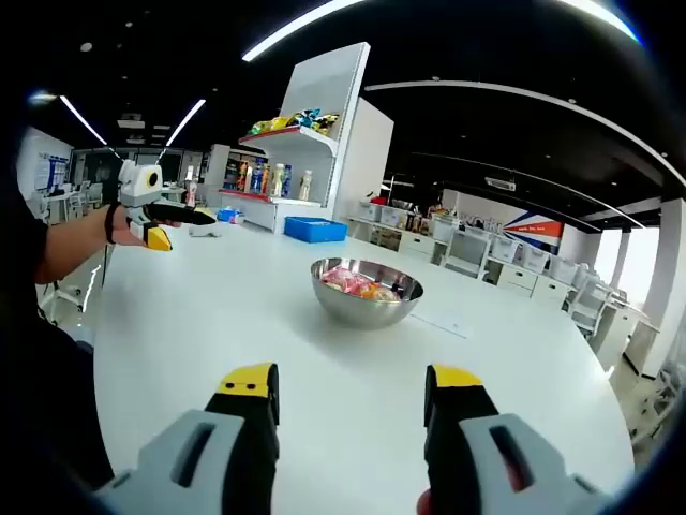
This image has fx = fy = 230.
the table at pixel (214, 322) depth (from camera) (metres): 0.304
depth reading for the bowl at pixel (364, 309) (metres): 0.321
the table at pixel (214, 322) distance from the bowl at pixel (364, 309) (metres): 0.241
the blue bin at pixel (315, 229) depth (metres): 0.982
